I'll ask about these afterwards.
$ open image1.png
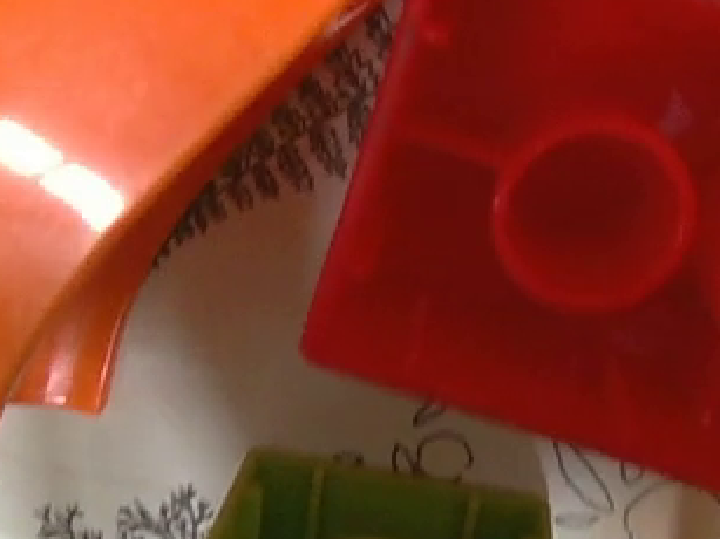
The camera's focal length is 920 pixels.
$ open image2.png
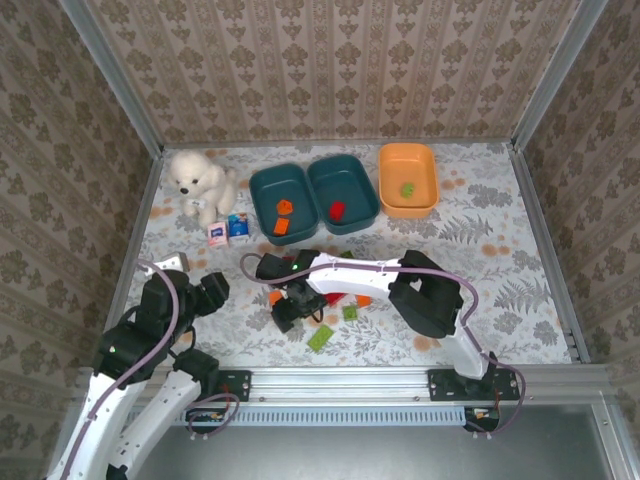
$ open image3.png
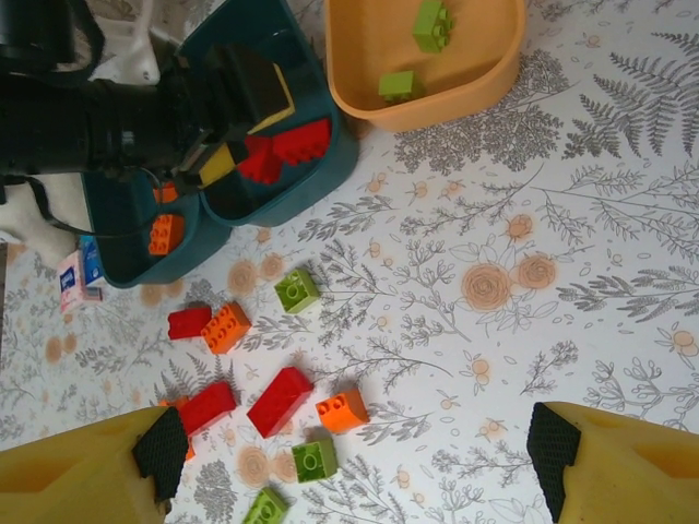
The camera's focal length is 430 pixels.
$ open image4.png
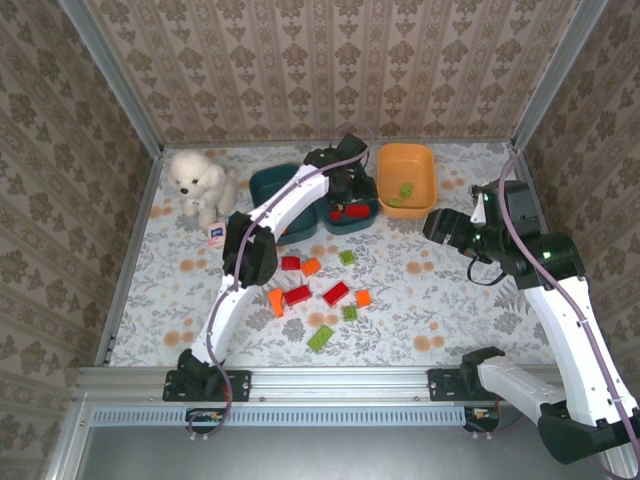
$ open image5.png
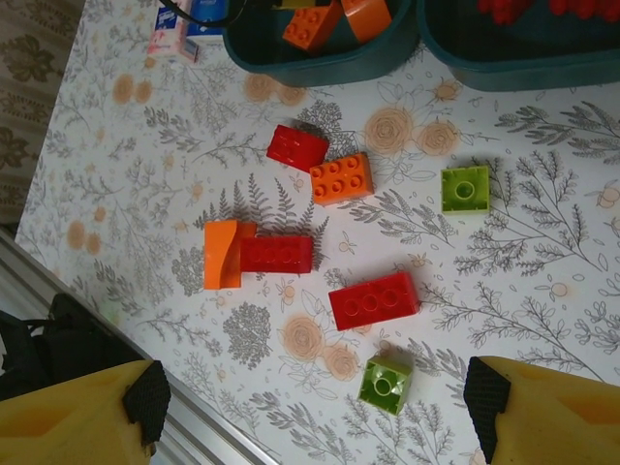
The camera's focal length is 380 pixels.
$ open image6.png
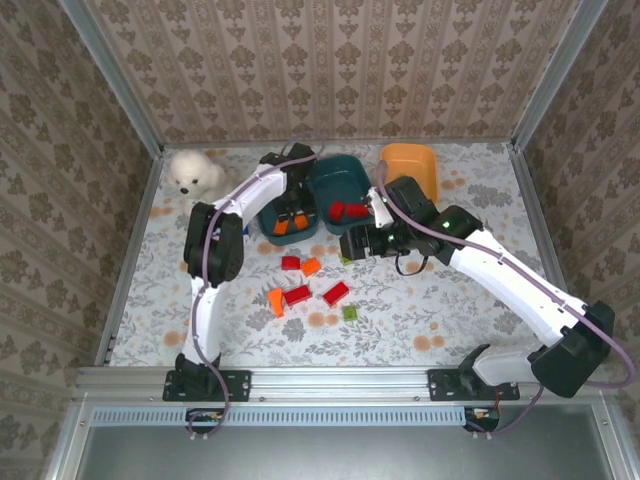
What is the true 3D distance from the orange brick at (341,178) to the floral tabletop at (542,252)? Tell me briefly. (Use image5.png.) My estimate is 156mm.
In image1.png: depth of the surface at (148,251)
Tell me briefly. Approximately 86mm.
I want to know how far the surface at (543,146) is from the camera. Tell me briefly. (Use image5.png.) It's roughly 263mm from the lens.
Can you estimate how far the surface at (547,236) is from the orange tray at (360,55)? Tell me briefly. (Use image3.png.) Around 245mm.
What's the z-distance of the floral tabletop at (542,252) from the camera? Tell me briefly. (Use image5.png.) Approximately 258mm.
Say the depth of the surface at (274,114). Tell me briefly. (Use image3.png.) It's roughly 300mm from the lens.
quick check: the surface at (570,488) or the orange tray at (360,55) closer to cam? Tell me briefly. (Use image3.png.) Pretty sure it's the surface at (570,488).
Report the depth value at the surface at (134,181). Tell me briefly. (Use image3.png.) Estimated at 572mm.
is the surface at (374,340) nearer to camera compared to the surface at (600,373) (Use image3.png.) nope
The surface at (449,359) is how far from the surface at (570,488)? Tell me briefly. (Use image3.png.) Somewhere around 285mm.
